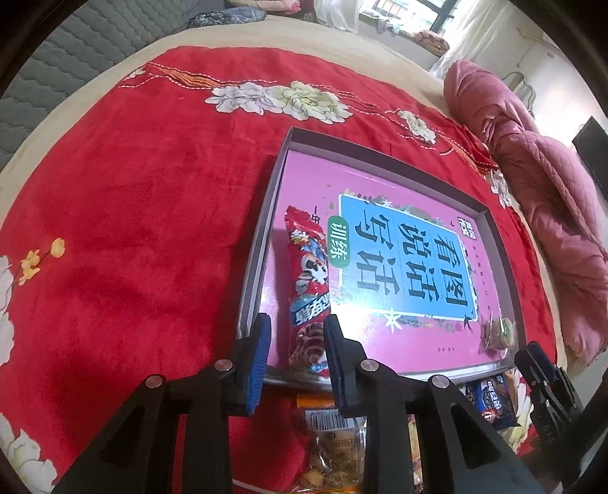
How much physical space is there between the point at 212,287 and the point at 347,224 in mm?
124

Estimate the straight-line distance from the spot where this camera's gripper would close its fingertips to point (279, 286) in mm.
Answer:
35

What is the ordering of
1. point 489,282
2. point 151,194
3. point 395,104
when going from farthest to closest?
point 395,104 > point 489,282 > point 151,194

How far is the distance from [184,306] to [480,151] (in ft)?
2.036

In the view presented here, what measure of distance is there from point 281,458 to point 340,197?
219mm

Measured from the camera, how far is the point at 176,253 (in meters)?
0.149

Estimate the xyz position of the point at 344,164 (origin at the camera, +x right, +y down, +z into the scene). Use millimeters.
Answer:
(49, -106, 241)

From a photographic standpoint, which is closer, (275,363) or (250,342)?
(250,342)

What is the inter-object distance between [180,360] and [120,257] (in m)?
0.086

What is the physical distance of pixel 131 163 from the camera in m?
0.168

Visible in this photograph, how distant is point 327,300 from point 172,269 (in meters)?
0.105

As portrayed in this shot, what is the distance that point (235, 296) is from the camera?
0.496ft

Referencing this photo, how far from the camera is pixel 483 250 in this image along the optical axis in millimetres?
249

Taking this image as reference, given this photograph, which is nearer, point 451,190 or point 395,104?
point 451,190

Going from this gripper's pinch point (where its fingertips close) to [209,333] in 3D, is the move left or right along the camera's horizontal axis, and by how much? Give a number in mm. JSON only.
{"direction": "left", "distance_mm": 56}

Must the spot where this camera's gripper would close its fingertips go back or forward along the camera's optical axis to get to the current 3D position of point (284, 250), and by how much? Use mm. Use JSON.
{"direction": "forward", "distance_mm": 41}

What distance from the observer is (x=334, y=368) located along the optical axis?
0.079 meters

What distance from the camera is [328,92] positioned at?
1.038 feet

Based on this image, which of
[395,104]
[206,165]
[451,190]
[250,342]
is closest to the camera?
[250,342]

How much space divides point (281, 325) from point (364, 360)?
7.7 centimetres

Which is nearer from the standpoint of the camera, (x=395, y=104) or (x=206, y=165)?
(x=206, y=165)

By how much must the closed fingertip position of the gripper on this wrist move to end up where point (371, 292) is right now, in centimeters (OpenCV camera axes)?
(5.6, -0.9, 4.5)

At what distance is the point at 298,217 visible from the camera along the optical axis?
16.7 centimetres

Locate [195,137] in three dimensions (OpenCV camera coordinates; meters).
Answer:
(-0.109, -0.128, 0.203)

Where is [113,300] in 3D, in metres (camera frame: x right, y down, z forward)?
(-0.125, 0.027, 0.120)

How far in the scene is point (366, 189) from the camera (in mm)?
233

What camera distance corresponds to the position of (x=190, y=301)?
0.139m
